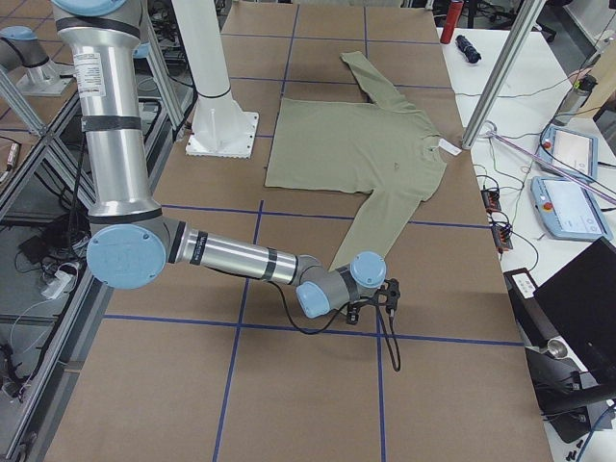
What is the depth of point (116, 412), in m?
0.891
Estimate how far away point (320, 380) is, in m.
0.936
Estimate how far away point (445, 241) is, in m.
1.190
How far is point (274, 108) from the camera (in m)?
1.585
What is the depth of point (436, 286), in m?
1.091
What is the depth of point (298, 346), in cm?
98.5
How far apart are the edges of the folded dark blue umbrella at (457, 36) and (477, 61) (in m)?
0.248
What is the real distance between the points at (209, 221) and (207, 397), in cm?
56.1
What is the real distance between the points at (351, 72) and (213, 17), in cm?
84.3
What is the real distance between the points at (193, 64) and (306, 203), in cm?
59.5
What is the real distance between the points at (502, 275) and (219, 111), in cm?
113.1
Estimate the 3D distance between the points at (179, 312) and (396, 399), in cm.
64.5
